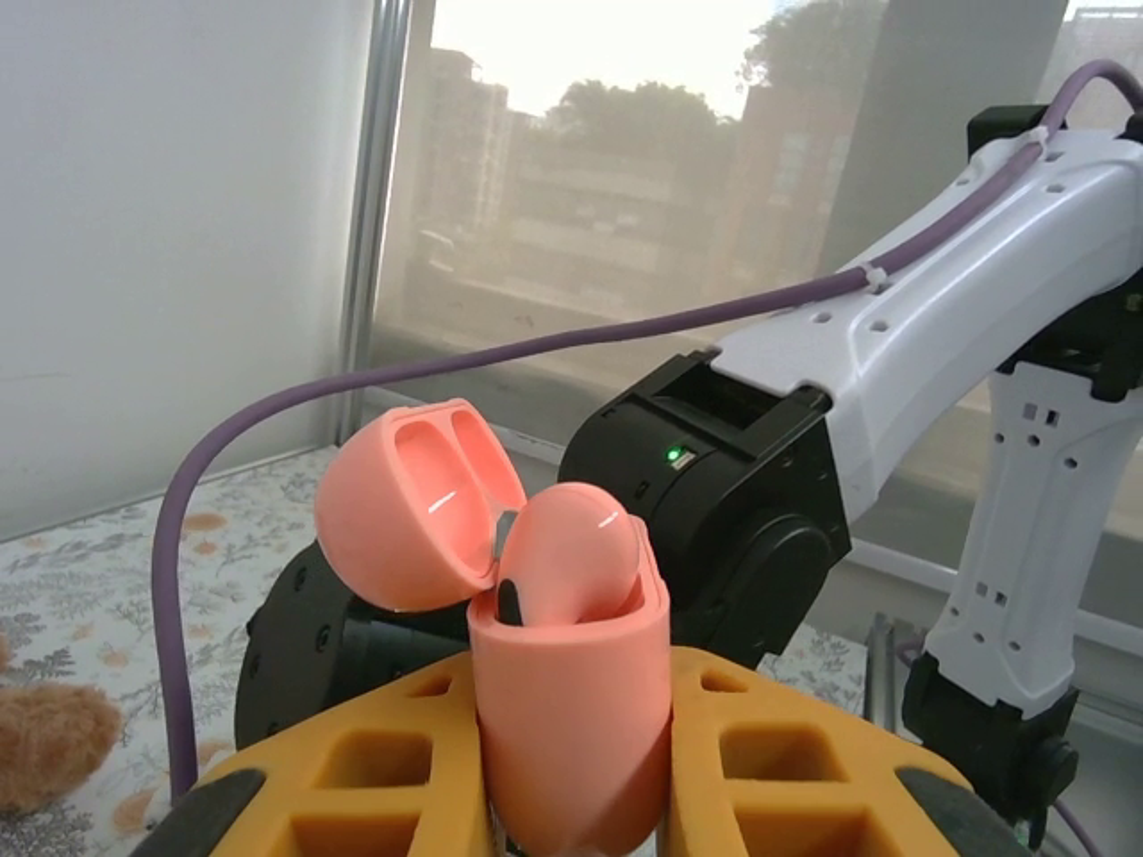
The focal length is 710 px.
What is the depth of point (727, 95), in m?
0.776
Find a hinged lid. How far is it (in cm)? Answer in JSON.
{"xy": [415, 509], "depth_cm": 6.8}
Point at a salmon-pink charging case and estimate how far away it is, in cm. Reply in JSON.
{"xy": [572, 716], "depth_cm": 6.6}
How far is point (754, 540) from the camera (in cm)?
18.8
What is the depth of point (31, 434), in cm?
65.0
